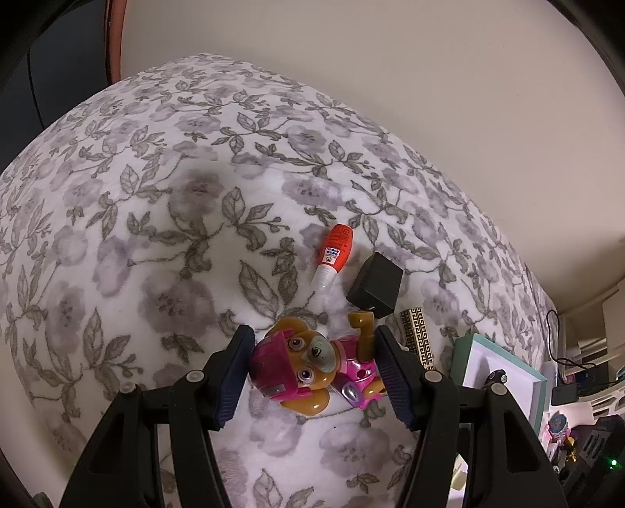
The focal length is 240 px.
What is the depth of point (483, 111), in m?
0.293
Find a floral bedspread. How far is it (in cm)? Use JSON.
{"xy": [170, 214], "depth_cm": 21.1}
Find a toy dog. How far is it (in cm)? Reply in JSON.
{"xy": [293, 364], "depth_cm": 9.2}
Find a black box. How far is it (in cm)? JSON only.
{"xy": [374, 290], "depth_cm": 21.1}
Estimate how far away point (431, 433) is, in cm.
4.7
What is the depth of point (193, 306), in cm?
18.5
